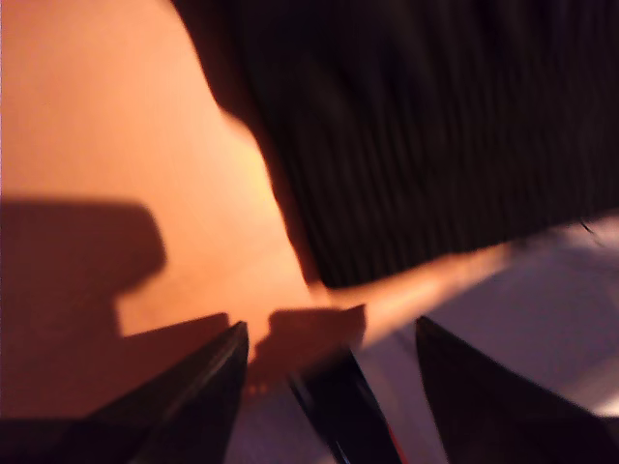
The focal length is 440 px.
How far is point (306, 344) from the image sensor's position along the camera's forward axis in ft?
0.541

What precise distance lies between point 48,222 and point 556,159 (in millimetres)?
182

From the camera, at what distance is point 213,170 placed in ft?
0.478

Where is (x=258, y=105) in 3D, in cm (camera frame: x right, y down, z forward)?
(-2.0, -4.5, 14.5)

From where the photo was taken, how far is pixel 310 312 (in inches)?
6.41

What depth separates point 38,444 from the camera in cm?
5.5

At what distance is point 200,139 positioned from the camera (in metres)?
0.143

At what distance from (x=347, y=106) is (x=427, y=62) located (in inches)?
1.27

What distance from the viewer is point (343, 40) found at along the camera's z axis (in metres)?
0.145

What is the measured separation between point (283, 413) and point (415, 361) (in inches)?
2.21

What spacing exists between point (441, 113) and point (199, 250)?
0.323 feet

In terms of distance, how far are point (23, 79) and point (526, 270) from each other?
188 millimetres

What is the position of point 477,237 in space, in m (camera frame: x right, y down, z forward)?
(0.061, -0.001, 0.171)

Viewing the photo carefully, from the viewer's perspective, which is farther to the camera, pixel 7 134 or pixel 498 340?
pixel 498 340

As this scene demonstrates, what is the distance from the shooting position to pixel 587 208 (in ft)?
0.583

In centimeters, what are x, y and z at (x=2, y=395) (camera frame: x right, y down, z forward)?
(-10.7, 5.2, 14.7)

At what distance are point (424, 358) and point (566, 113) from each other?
0.113 m

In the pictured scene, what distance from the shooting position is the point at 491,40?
0.512 feet

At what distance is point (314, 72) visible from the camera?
14.5cm
